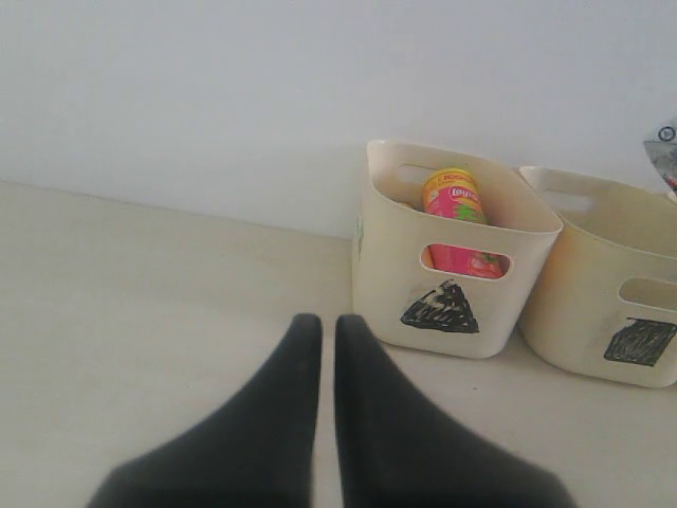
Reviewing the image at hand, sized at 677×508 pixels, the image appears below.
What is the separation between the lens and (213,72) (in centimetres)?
59.9

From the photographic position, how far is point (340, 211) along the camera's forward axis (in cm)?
67.5

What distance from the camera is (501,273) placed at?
458 mm

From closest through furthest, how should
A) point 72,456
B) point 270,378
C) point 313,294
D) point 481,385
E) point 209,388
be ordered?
point 270,378 → point 72,456 → point 209,388 → point 481,385 → point 313,294

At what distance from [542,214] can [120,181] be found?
1.635 ft

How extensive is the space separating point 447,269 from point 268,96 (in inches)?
11.92

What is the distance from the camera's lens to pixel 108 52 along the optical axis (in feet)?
1.939

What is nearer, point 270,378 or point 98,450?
point 270,378

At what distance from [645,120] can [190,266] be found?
0.553 metres

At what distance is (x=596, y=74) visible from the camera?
1.966ft

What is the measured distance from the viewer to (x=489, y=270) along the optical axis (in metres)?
0.457

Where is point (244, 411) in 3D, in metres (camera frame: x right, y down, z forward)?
(-0.013, 0.025, 0.074)

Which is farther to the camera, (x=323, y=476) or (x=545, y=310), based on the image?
(x=545, y=310)

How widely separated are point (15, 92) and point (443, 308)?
0.545 metres

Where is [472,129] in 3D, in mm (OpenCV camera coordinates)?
(165, -122, 630)

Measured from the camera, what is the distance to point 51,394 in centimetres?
36.2

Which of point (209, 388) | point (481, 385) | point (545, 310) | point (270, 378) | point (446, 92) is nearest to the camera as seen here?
point (270, 378)

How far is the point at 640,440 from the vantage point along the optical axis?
428 mm

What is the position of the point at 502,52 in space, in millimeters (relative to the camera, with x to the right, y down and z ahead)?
(187, -200, 587)

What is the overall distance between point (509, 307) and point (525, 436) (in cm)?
10.7

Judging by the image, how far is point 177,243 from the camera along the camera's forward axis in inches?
23.51

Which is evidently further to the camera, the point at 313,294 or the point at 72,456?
the point at 313,294

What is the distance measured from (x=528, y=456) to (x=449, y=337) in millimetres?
118
